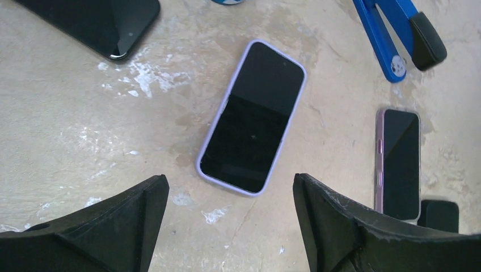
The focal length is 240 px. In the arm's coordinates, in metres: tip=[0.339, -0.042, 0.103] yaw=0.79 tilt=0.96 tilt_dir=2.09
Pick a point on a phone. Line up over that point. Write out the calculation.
Phone: at (246, 134)
Where the gripper would land: (203, 171)
Error right in the picture: about 0.041 m
Error up in the picture: about 0.035 m
Picture right, in the arm's axes = (cos(yaw), sin(yaw)) = (cos(0.79), sin(0.79)) = (0.704, 0.710)
Picture up, in the arm's axes = (-sin(yaw), cos(yaw)) = (-0.710, 0.704)
Move = error right * picture right + error up * picture up = 0.041 * (0.704, 0.710) + 0.035 * (-0.710, 0.704) = (0.004, 0.054) m
New position = tip + move = (0.339, -0.042) + (0.004, 0.054) = (0.343, 0.012) m
Length of the move = sqrt(0.004^2 + 0.054^2) = 0.054 m
Lined up already (within 0.02 m)? 0.054 >= 0.02, so no
